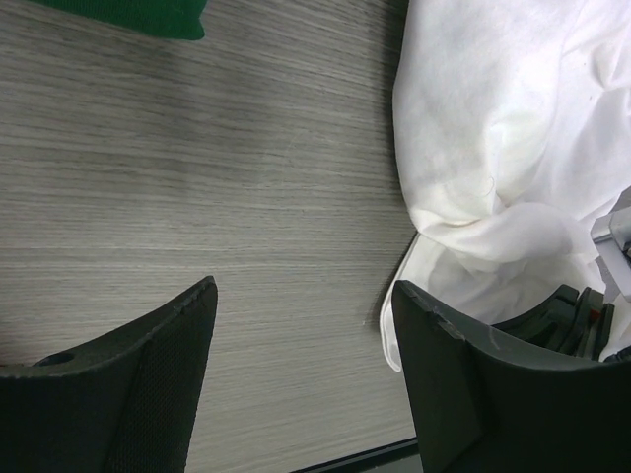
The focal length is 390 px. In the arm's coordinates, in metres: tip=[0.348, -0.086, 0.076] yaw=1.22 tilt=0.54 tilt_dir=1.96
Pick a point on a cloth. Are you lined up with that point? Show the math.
Cloth: pixel (511, 103)
Going straight down, the gripper lands at: (258, 218)
Error right in the image ≈ 0.099 m
Error up in the image ≈ 0.059 m
Image right, in the arm's axes = (cos(yaw), sin(yaw)) = (cos(1.22), sin(1.22)) = (0.344, 0.939)
Image up, in the arm's axes = (-sin(yaw), cos(yaw)) = (-0.939, 0.344)
Move = error right * image right + error up * image up = 0.099 * (0.344, 0.939) + 0.059 * (-0.939, 0.344) = (-0.021, 0.113) m
New position = tip + move = (0.348, -0.086) + (-0.021, 0.113) = (0.327, 0.027) m
Length of the move = sqrt((-0.021)^2 + 0.113^2) = 0.115 m
Lined up (within 0.02 m)? 0.115 >= 0.02, so no
